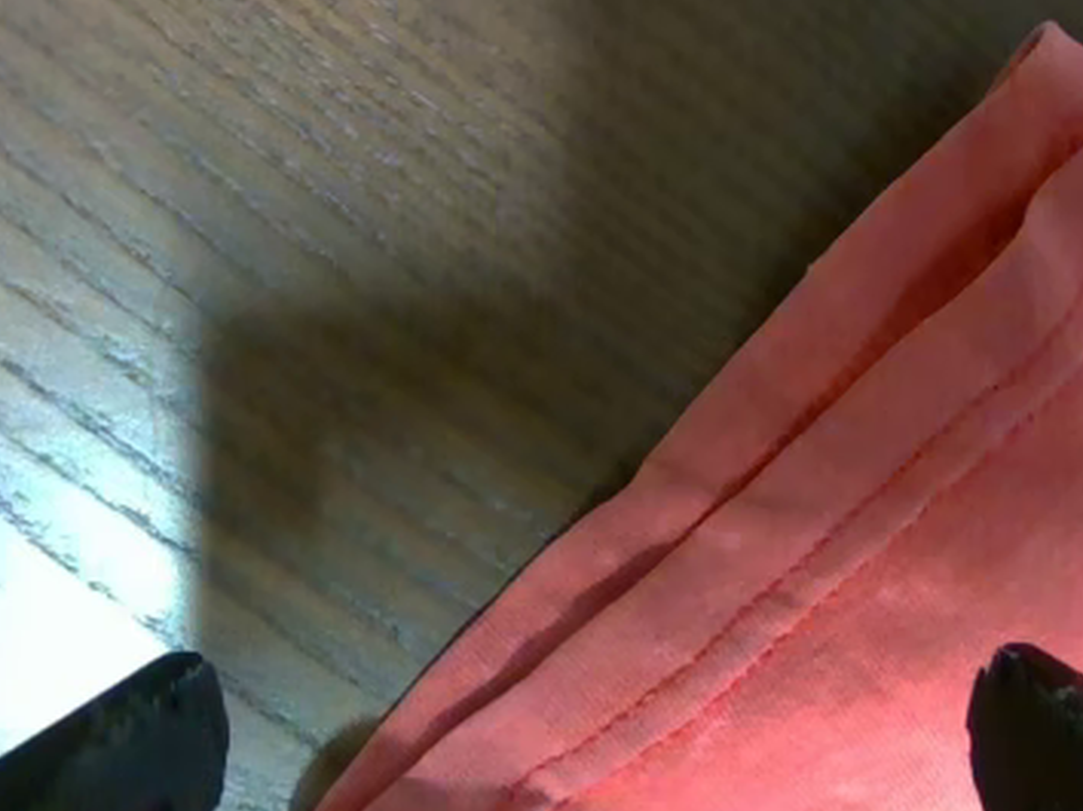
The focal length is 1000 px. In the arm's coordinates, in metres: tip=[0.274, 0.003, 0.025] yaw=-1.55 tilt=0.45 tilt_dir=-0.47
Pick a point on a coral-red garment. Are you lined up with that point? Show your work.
Coral-red garment: at (1060, 439)
Going straight down, the gripper lands at: (530, 584)
Offset right in the picture ≈ 0.077 m
Offset up in the picture ≈ 0.018 m
Picture right, in the arm's axes = (cos(yaw), sin(yaw)) = (cos(-1.55), sin(-1.55)) = (0.021, -1.000)
Picture up, in the arm's axes = (-sin(yaw), cos(yaw)) = (1.000, 0.021)
Move = offset right × picture right + offset up × picture up = 0.077 × (0.021, -1.000) + 0.018 × (1.000, 0.021) = (0.020, -0.077) m
New position = tip + move = (0.274, 0.003) + (0.020, -0.077) = (0.294, -0.074) m
Length of the move = √(0.020² + (-0.077)²) = 0.080 m
Lined up (within 0.02 m)? 0.080 ≥ 0.02, so no
